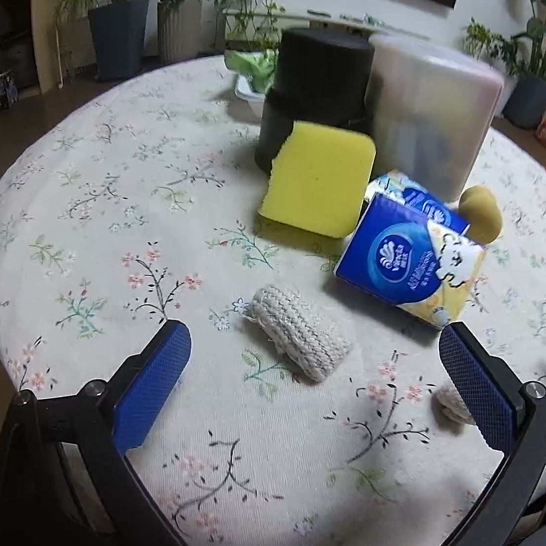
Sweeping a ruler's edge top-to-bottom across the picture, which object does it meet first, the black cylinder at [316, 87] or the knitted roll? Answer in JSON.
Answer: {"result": "the black cylinder"}
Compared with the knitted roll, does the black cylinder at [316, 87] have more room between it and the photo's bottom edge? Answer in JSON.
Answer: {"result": "yes"}
